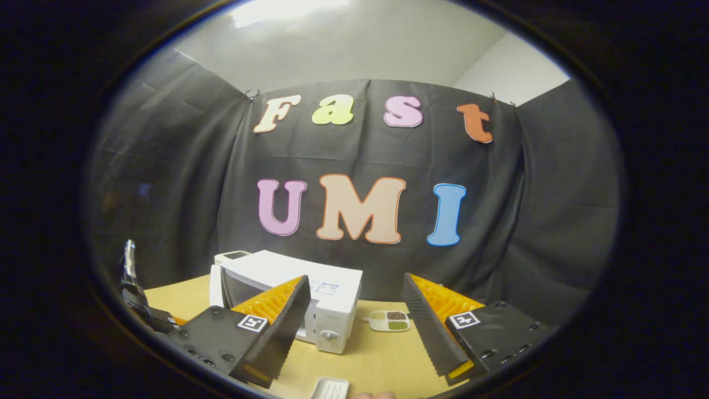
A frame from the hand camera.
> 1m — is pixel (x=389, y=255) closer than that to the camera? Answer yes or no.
Yes.
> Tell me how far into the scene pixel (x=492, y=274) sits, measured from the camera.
It's roughly 62.7cm from the lens.
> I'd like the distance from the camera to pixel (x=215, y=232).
79.0cm.
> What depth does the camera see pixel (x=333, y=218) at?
About 76.0cm.
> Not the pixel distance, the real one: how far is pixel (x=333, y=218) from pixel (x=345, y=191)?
About 14.2cm, straight-line.
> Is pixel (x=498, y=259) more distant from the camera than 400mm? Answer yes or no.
Yes.
